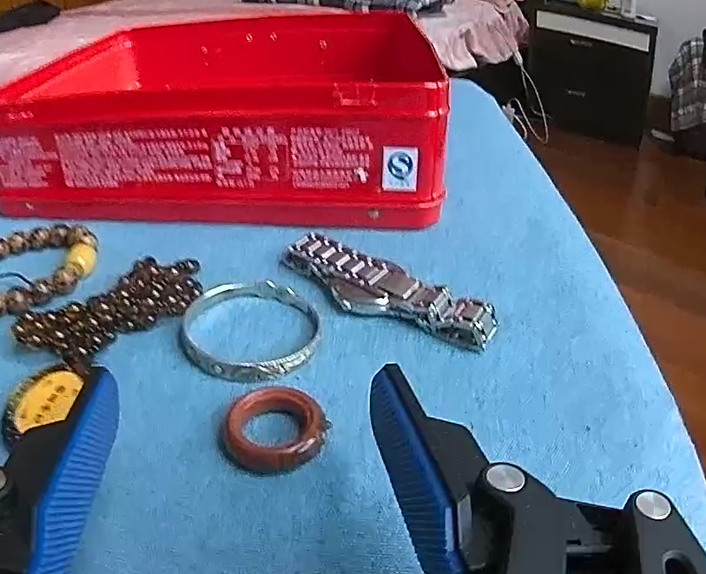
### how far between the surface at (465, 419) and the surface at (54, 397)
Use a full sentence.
A string stretched from the surface at (465, 419) to the surface at (54, 397) would measure 12.4 cm.

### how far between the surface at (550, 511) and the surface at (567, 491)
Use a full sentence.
A string stretched from the surface at (550, 511) to the surface at (567, 491) would measure 6.9 cm.

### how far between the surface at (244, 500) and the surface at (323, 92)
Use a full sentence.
A string stretched from the surface at (244, 500) to the surface at (323, 92) would measure 15.5 cm.

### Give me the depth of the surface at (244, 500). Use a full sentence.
The distance from the camera to the surface at (244, 500) is 12.9 cm.

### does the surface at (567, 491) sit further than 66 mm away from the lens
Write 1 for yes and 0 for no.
1

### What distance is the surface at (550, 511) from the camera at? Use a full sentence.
Looking through the camera, the surface at (550, 511) is about 7.4 cm away.

